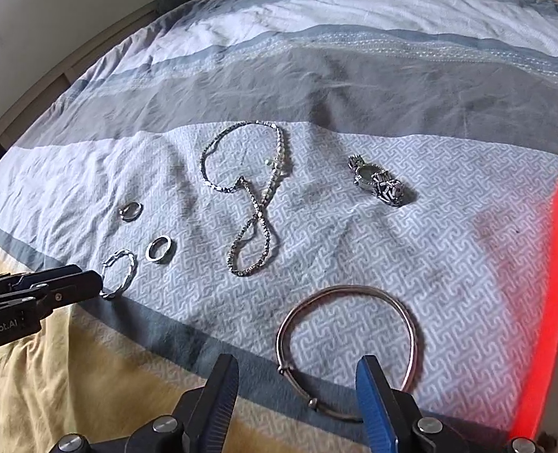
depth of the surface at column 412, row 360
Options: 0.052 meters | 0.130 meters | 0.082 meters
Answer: 0.130 meters
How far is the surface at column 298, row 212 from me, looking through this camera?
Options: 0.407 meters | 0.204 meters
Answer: 0.204 meters
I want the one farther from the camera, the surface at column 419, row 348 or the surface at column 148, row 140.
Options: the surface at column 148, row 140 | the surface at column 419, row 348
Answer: the surface at column 148, row 140
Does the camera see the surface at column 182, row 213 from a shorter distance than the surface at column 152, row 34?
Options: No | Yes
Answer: Yes
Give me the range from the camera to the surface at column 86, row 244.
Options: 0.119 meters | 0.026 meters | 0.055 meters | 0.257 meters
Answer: 0.257 meters
